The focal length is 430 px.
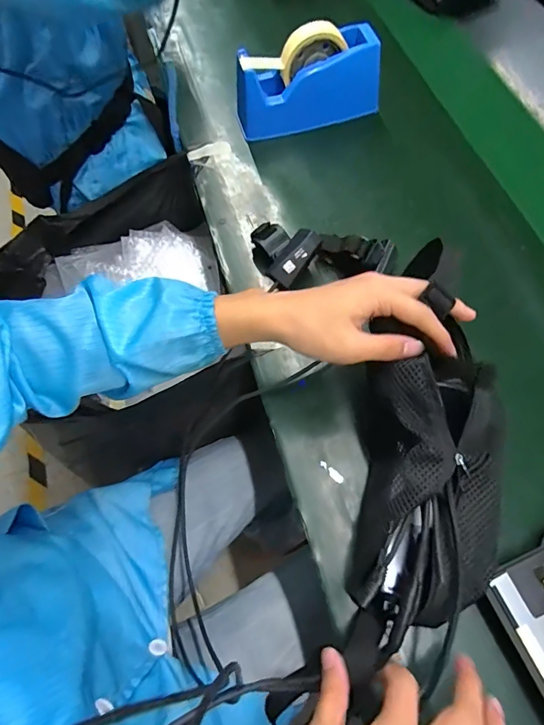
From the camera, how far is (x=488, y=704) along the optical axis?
305 mm

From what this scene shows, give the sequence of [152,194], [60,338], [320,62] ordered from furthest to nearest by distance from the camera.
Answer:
[152,194] > [320,62] > [60,338]

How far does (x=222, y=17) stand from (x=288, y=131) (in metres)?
0.31

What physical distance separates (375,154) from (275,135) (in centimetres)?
14.8

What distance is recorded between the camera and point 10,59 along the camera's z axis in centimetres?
55.9

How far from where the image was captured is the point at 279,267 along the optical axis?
0.49m

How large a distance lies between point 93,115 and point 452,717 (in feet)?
2.89

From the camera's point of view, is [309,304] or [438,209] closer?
[309,304]

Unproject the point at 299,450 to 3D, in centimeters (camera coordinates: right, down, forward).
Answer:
(2.8, 9.0, 44.1)

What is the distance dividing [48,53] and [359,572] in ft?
2.30

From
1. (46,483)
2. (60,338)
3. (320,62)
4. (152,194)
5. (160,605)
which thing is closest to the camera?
(60,338)

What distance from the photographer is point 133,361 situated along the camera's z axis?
1.116ft

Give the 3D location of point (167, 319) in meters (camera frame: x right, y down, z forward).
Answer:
(-0.082, -0.034, 0.338)

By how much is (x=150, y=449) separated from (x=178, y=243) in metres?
0.31

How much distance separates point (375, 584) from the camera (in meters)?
0.33

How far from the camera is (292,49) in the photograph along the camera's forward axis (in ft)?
1.84

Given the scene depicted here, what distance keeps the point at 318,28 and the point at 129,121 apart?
1.257 feet

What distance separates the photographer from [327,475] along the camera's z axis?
1.391 ft

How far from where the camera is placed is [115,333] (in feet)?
1.10

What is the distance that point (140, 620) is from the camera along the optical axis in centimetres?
50.5

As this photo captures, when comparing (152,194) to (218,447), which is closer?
(218,447)

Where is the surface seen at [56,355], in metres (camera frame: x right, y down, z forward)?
(-0.170, -0.006, 0.341)

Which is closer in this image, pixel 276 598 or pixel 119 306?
pixel 119 306
